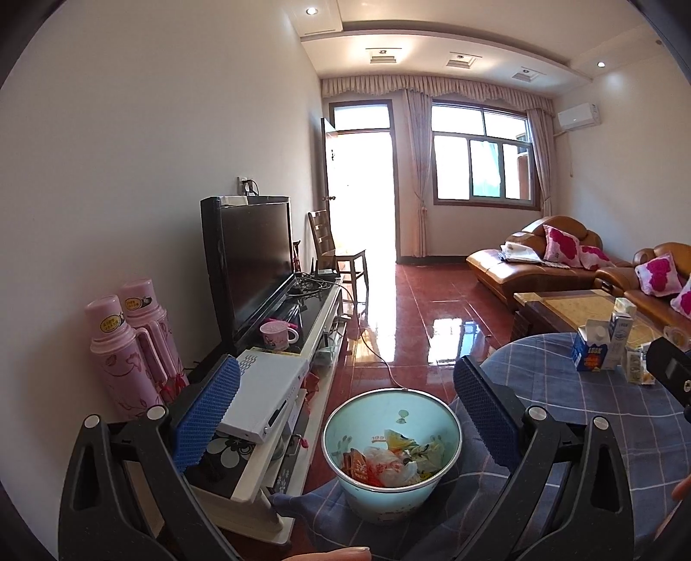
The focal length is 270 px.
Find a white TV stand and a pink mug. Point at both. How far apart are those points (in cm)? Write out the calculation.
White TV stand: at (276, 432), depth ≈ 54.8 cm
Pink mug: at (276, 335), depth ≈ 89.0 cm
Gap across the image ≈ 18.7 cm
Depth gap = 89.0 − 54.8 = 34.2 cm
Total distance = √(gap across the image² + depth gap²) = √(18.7² + 34.2²) = 39.0 cm
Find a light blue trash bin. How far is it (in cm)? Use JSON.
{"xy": [391, 449], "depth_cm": 42.9}
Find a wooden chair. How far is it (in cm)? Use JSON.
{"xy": [329, 246], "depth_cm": 281.6}
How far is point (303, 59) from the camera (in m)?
2.13
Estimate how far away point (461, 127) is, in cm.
313.6
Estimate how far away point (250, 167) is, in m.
1.27
